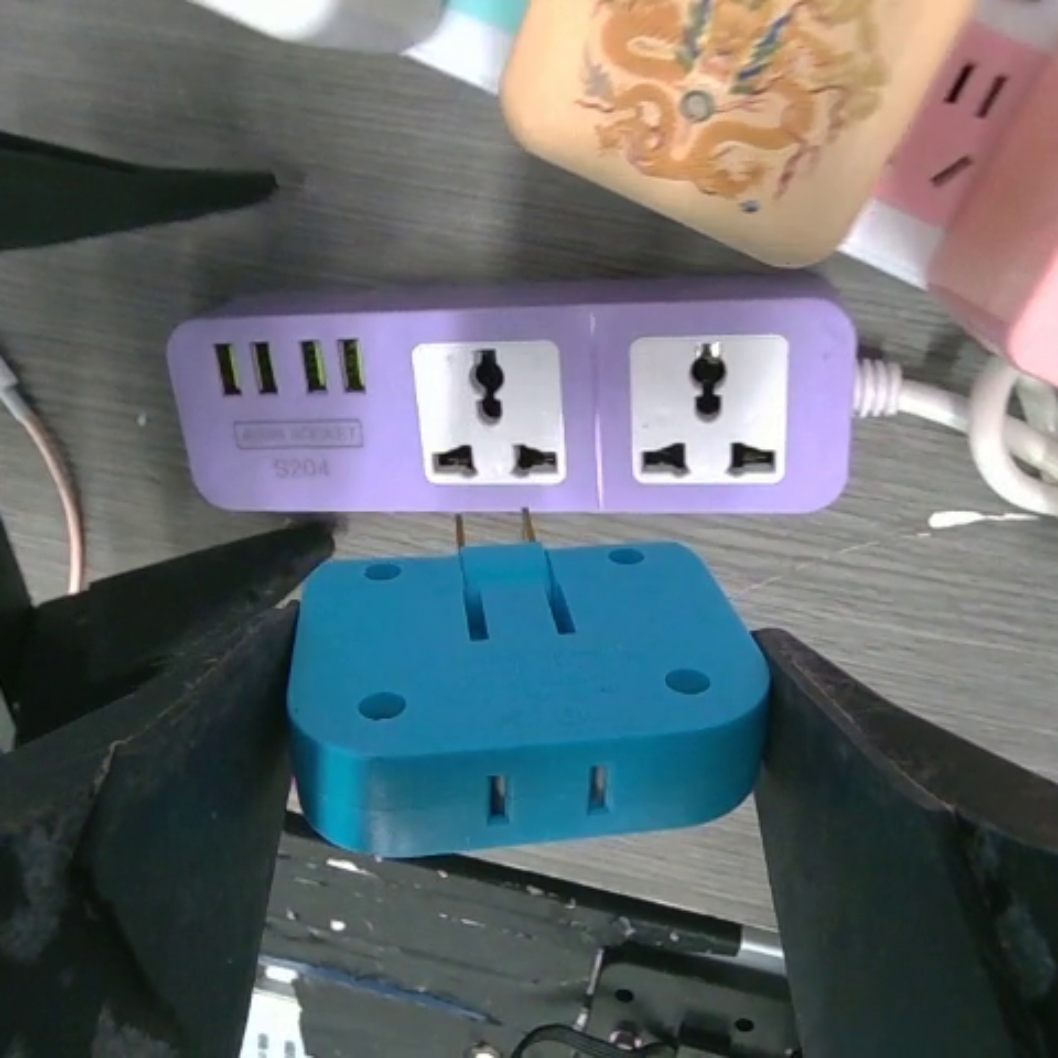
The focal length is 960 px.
**Someone meant to say 'the left one' of the purple power strip and the blue plug, as the camera sees them, but said 'the right one' by mistake. Which did they intend, the purple power strip or the blue plug?**
the purple power strip

**To tow the purple power strip closer to the centre of the photo, which side of it should the rope be tied to, left or right?**
right

**If a robot cleared objects in order of distance from the camera, farthest first, would the purple power strip be cleared before the blue plug?**
yes

**If a radar at the camera scanned the scene, which of the blue plug or the purple power strip would give the shorter echo delay?**
the blue plug

**Turn the image a quarter turn counterclockwise. Which of the blue plug or the purple power strip would then be further right?**
the blue plug

